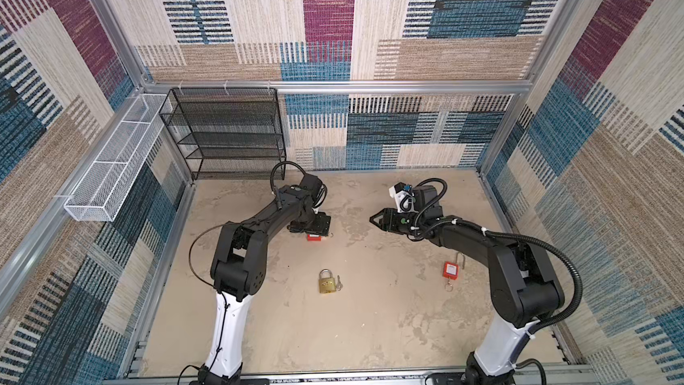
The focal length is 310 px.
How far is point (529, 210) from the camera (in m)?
1.016
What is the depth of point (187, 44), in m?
0.874
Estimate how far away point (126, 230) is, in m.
0.874
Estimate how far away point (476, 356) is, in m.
0.661
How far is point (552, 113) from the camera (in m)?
0.904
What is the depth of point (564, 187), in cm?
85.9
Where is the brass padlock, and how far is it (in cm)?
(326, 285), 91.4 cm
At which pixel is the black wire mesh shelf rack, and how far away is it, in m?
(221, 133), 1.127 m
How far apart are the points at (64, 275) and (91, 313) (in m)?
0.132
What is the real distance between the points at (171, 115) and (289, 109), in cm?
37.3
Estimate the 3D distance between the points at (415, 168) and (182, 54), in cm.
92.8
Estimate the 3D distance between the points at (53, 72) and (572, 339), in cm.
142.4
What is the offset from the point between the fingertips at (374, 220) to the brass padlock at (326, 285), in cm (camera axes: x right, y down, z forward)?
-15.1, 19.2, -4.7
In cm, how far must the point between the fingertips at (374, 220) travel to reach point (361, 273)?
17.1
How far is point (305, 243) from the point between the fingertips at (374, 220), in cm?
24.5
